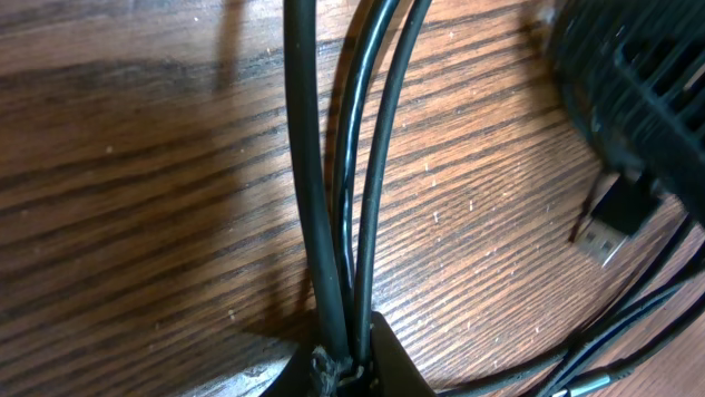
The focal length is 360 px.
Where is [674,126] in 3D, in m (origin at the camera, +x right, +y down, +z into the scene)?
(0.075, -0.017, 0.083)

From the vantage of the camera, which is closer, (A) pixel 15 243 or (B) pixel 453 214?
(A) pixel 15 243

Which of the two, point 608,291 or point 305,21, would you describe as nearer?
point 305,21

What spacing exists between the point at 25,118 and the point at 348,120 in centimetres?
5.7

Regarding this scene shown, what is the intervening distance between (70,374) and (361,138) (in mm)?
78

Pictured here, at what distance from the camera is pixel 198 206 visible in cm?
7.4

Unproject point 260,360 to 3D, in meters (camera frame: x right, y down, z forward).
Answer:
(-0.023, 0.041, 0.090)

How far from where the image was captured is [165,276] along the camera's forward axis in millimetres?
75

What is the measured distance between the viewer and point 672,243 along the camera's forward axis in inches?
6.51

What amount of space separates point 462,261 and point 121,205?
91 mm

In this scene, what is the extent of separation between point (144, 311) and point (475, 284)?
9.3 cm

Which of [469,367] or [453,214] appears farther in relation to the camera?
[469,367]

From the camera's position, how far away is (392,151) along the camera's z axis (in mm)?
90

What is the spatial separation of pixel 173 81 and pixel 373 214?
0.05 metres

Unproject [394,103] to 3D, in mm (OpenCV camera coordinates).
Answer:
(10, -22, 83)

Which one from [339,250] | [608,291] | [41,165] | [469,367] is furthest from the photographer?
[608,291]

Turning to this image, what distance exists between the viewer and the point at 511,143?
0.11 metres

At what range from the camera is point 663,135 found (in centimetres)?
8.5

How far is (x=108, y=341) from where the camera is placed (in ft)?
0.24

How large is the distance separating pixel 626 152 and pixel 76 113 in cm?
14.7

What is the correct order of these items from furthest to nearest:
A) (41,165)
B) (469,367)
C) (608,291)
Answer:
(608,291) → (469,367) → (41,165)

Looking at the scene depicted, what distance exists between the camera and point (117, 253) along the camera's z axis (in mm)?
70

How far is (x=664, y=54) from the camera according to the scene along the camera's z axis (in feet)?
0.27
